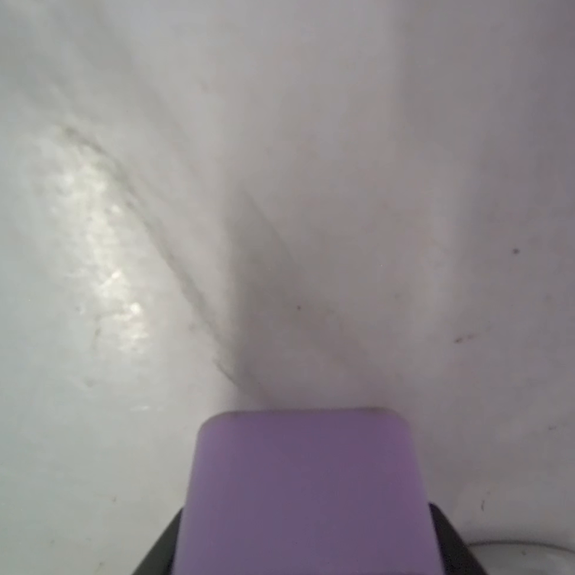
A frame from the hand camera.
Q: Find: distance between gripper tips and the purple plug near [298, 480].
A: About 29 mm from the purple plug near [298, 480].
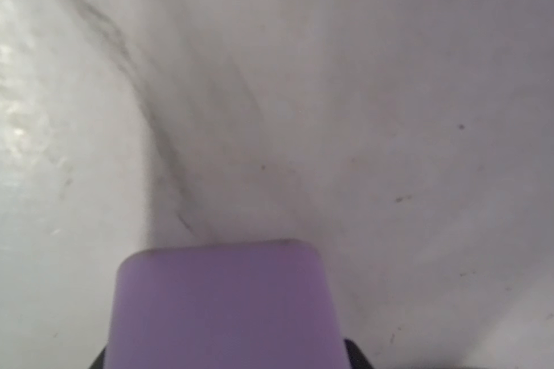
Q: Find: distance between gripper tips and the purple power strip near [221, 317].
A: About 29 mm from the purple power strip near [221, 317].
